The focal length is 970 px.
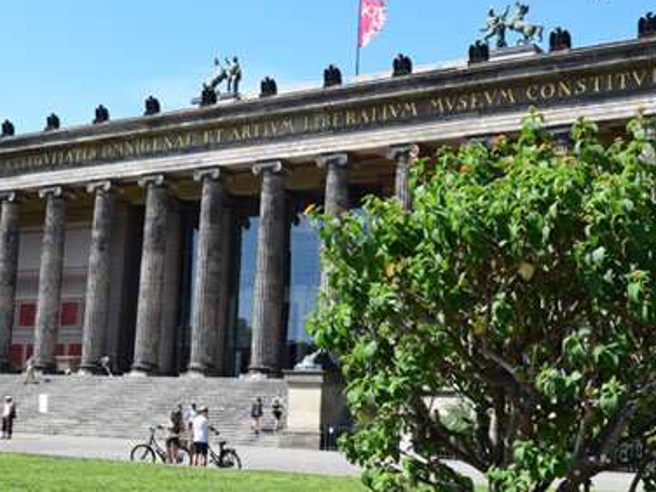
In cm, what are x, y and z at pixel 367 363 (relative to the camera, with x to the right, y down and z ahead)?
(23, 69, 565)

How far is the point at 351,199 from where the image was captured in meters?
48.1

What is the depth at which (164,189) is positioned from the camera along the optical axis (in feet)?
158

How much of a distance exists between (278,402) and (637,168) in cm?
3392

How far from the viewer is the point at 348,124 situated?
42845 mm

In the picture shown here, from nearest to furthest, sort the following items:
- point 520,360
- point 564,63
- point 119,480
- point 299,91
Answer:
1. point 520,360
2. point 119,480
3. point 564,63
4. point 299,91

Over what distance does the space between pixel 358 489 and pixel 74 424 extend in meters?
25.7

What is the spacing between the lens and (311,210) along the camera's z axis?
5.75 meters

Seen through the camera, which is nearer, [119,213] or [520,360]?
[520,360]

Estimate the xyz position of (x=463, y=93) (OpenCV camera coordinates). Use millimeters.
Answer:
(5584, -6290, 39782)

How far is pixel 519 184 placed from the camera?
5.38 m

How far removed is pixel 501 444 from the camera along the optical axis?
5932mm

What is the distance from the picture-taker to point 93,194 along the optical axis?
53.0 m

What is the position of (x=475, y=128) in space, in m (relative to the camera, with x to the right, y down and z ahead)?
(6.02, -4.80, 39.30)

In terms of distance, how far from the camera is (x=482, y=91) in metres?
39.3

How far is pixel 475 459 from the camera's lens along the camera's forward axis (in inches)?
236

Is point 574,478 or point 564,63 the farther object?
point 564,63

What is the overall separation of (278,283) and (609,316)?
39.2m

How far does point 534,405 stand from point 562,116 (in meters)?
33.1

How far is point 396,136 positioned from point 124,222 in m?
20.3

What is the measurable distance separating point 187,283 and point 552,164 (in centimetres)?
5039

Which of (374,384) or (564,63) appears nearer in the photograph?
(374,384)

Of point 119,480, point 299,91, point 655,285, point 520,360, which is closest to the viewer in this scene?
point 655,285
